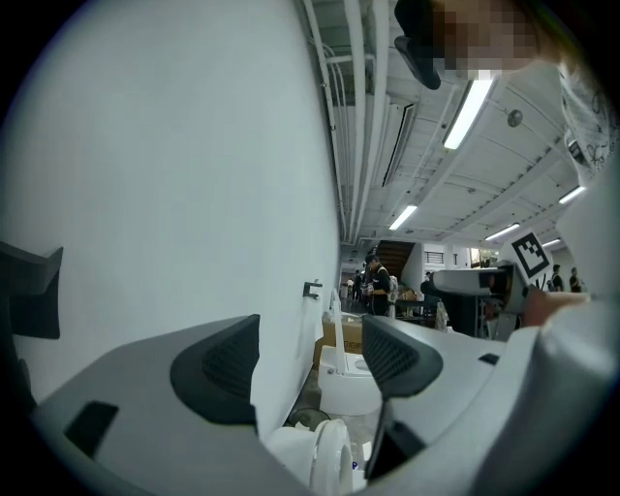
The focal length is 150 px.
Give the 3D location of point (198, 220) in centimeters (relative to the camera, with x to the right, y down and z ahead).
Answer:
(-19.7, -4.7, 21.5)

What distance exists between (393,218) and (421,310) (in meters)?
2.652

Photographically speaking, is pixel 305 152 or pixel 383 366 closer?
pixel 383 366

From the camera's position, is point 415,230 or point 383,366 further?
point 415,230

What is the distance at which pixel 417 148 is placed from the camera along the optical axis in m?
1.402

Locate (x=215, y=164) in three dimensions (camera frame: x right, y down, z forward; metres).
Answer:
(-0.185, -0.161, 0.230)

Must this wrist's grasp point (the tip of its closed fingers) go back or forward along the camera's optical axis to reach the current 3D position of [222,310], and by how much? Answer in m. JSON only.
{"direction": "forward", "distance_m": 0.167}

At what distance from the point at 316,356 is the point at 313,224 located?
152.5cm

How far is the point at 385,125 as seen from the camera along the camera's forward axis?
1045 millimetres

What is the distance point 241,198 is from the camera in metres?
0.319

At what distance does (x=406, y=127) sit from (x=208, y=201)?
1780 mm

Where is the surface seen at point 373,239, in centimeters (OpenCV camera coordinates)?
(180.3, -22.9, 407.2)

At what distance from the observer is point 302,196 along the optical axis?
0.758m

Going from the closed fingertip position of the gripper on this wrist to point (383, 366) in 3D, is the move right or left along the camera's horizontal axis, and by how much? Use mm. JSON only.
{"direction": "right", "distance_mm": 32}

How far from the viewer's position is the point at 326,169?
139.4 centimetres

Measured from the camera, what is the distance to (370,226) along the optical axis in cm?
373.6

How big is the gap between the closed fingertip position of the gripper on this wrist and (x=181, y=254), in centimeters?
23.3

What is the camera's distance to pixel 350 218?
297.2 centimetres

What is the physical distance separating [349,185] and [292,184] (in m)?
1.697

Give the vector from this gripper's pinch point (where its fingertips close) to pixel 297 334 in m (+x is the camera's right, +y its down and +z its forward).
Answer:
(-0.096, 0.509, 0.750)

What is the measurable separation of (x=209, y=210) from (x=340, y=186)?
1.947 m

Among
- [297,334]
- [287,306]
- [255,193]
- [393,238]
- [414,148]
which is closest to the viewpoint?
[255,193]

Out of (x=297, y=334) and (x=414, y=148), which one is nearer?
(x=297, y=334)

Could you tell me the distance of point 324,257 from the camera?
166.2 centimetres

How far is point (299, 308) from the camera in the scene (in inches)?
33.93

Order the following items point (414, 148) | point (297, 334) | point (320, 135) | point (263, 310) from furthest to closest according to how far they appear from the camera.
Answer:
point (414, 148) → point (320, 135) → point (297, 334) → point (263, 310)

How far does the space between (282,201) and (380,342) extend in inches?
21.25
